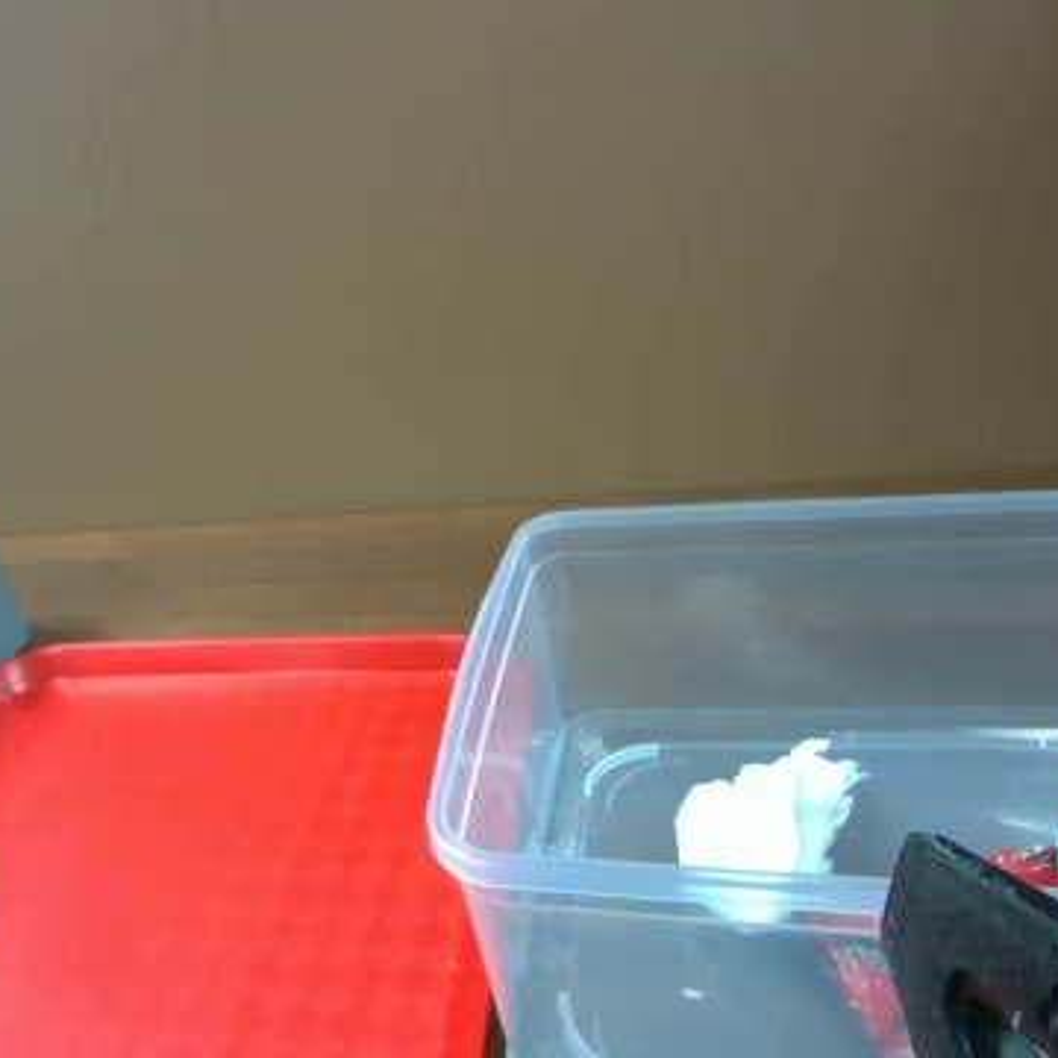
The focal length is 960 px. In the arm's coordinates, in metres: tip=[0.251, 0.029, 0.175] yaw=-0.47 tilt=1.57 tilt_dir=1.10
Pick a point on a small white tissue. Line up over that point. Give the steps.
Small white tissue: pixel (762, 821)
Spot straight below the gripper: below the image
Error right in the image ≈ 0.080 m
Error up in the image ≈ 0.153 m
Image right, in the arm's axes = (cos(yaw), sin(yaw)) = (cos(-0.47), sin(-0.47)) = (0.892, -0.453)
Image up, in the arm's axes = (-sin(yaw), cos(yaw)) = (0.453, 0.892)
Move = error right × image right + error up × image up = 0.080 × (0.892, -0.453) + 0.153 × (0.453, 0.892) = (0.141, 0.100) m
New position = tip + move = (0.251, 0.029) + (0.141, 0.100) = (0.392, 0.129) m
Length of the move = √(0.141² + 0.100²) = 0.173 m
Lined up already (within 0.02 m)? 0.173 ≥ 0.02, so no
